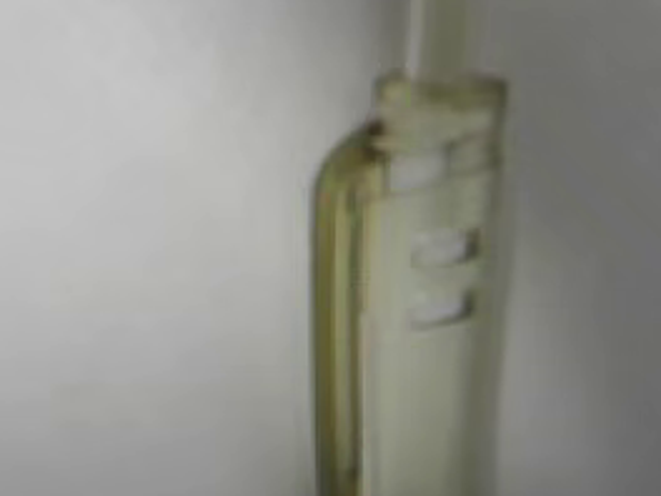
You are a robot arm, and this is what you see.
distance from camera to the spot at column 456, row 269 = 10 centimetres.
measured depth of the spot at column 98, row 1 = 10 centimetres.
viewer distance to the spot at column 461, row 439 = 10 centimetres.
